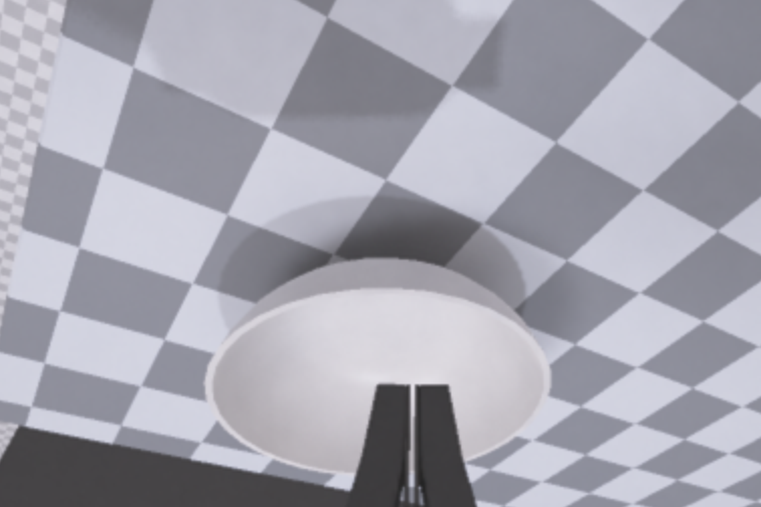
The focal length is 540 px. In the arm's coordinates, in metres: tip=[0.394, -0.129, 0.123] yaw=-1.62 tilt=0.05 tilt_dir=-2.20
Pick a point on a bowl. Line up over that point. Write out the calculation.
Bowl: at (363, 343)
Spot straight below the gripper: (403, 129)
Gap right in the picture ≈ -0.023 m
Gap up in the picture ≈ -0.132 m
Picture right, in the arm's axes = (cos(yaw), sin(yaw)) = (cos(-1.62), sin(-1.62)) = (-0.049, -0.999)
Picture up, in the arm's axes = (-sin(yaw), cos(yaw)) = (0.999, -0.049)
Move = gap right · picture right + gap up · picture up = -0.023 · (-0.049, -0.999) + (-0.132) · (0.999, -0.049) = (-0.131, 0.029) m
New position = tip + move = (0.394, -0.129) + (-0.131, 0.029) = (0.263, -0.100) m
Length of the move = √((-0.131)² + 0.029²) = 0.134 m
Lined up before moving (within 0.02 m)? 0.134 ≥ 0.02, so no
